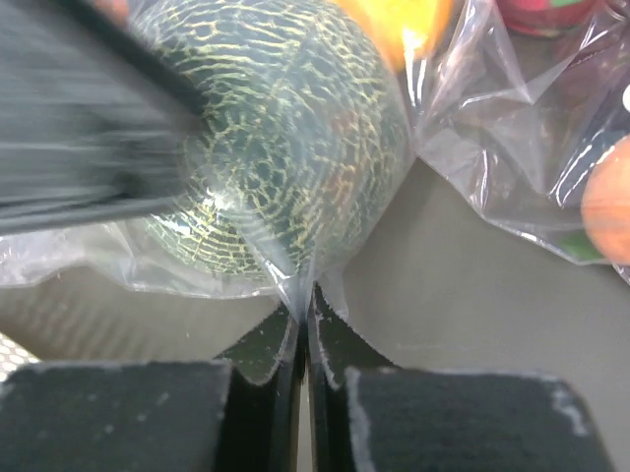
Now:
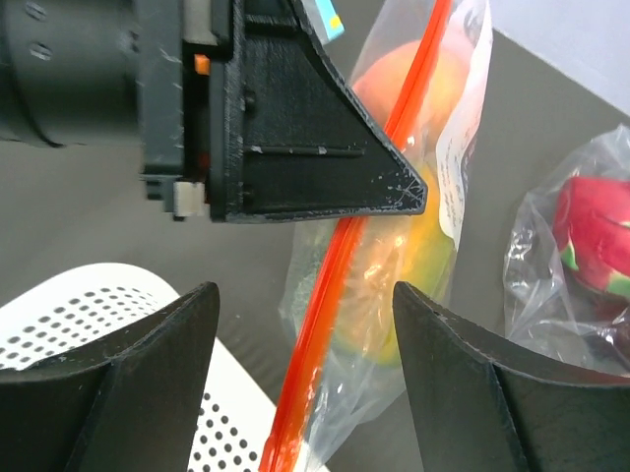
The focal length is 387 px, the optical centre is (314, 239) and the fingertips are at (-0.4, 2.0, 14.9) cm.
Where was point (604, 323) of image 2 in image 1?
[566, 61]
